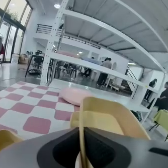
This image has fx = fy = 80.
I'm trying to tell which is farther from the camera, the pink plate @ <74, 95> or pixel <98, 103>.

The pink plate @ <74, 95>, it's more distant.

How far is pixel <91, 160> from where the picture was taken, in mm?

Roughly 70 millimeters from the viewpoint.

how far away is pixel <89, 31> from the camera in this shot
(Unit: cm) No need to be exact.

Roughly 91 centimeters.

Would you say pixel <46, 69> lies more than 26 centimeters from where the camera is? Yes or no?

Yes.

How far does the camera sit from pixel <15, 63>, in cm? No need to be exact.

Around 353 centimeters.

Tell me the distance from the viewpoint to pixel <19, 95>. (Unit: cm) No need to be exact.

Roughly 32 centimeters.

